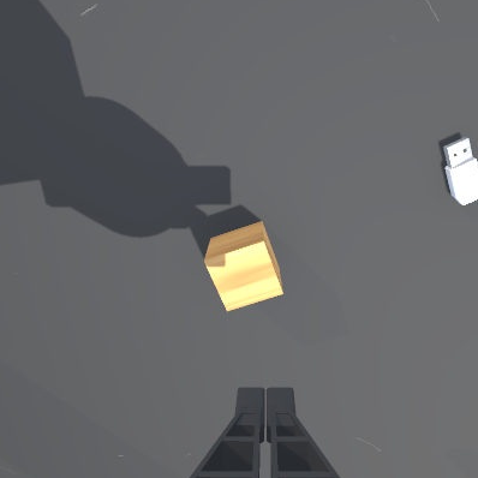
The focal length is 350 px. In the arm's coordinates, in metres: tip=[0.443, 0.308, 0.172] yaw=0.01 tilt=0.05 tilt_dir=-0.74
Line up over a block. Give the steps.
Block: pixel (244, 267)
Going straight down, the gripper lands at: (261, 294)
Gap right in the image ≈ -0.009 m
Gap up in the image ≈ 0.017 m
Image right, in the arm's axes = (cos(yaw), sin(yaw)) = (cos(0.01), sin(0.01)) = (1.000, 0.010)
Image up, in the arm's axes = (-sin(yaw), cos(yaw)) = (-0.010, 1.000)
Move = gap right * image right + gap up * image up = -0.009 * (1.000, 0.010) + 0.017 * (-0.010, 1.000) = (-0.009, 0.017) m
New position = tip + move = (0.443, 0.308) + (-0.009, 0.017) = (0.434, 0.325) m
Distance to move = sqrt((-0.009)^2 + 0.017^2) = 0.019 m
Lined up to begin with (within 0.02 m)? 0.019 < 0.02, so yes
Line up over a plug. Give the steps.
Plug: pixel (462, 172)
Going straight down, the gripper lands at: (261, 294)
Gap right in the image ≈ 0.112 m
Gap up in the image ≈ 0.062 m
Image right, in the arm's axes = (cos(yaw), sin(yaw)) = (cos(0.01), sin(0.01)) = (1.000, 0.010)
Image up, in the arm's axes = (-sin(yaw), cos(yaw)) = (-0.010, 1.000)
Move = gap right * image right + gap up * image up = 0.112 * (1.000, 0.010) + 0.062 * (-0.010, 1.000) = (0.111, 0.063) m
New position = tip + move = (0.443, 0.308) + (0.111, 0.063) = (0.554, 0.371) m
Distance to move = sqrt(0.111^2 + 0.063^2) = 0.128 m
Lined up to begin with (within 0.02 m)? 0.128 >= 0.02, so no
